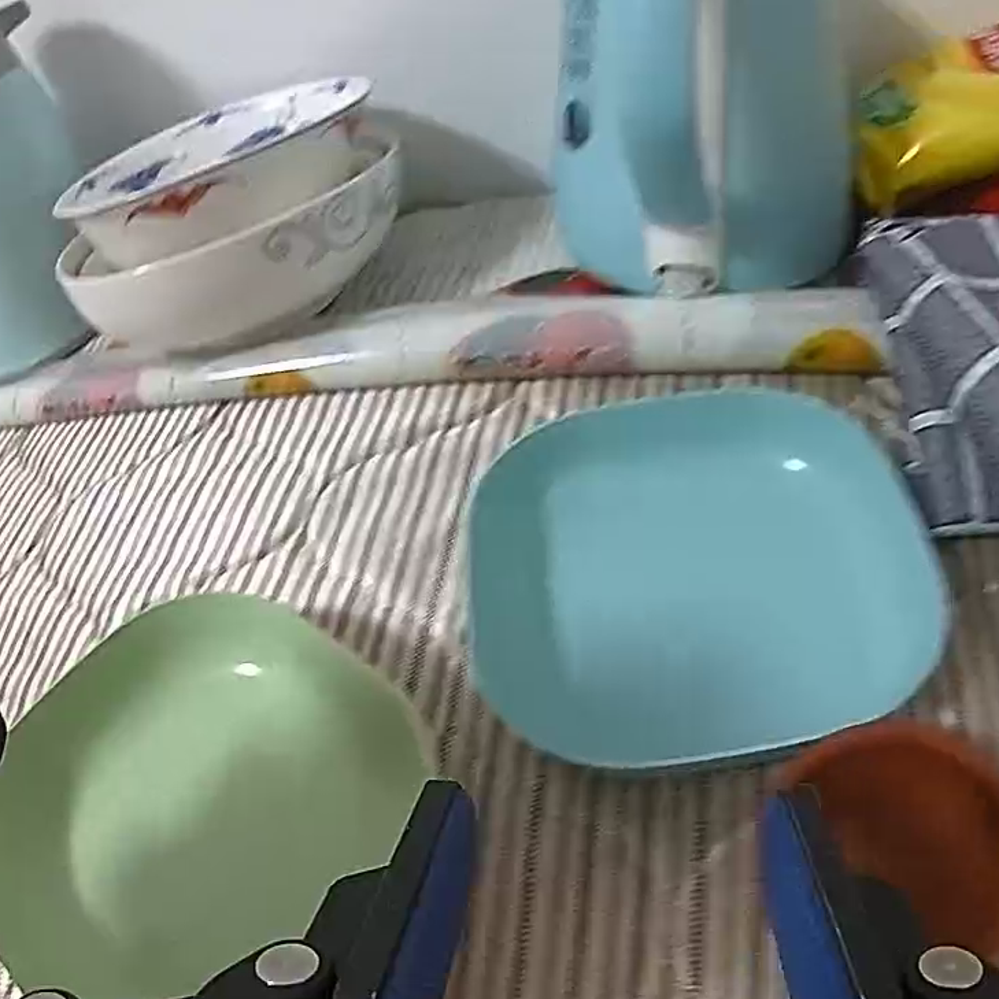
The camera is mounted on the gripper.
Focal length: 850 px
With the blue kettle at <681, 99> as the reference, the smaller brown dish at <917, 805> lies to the right in the picture.
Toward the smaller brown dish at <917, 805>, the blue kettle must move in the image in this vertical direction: down.
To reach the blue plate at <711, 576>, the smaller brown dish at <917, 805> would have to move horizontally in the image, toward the left.
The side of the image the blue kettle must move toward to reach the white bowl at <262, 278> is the left.
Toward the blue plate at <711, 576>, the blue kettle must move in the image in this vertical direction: down.
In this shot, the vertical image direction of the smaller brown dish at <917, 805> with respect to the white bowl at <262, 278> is down.
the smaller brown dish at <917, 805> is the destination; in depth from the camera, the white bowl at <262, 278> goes closer
